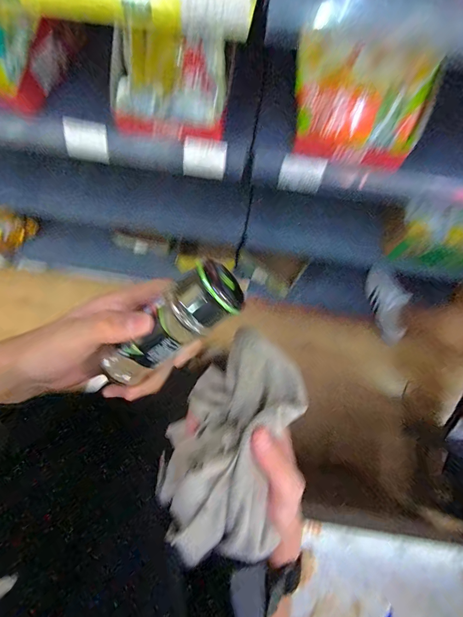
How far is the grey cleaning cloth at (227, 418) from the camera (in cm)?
23.7
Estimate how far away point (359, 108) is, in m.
0.455
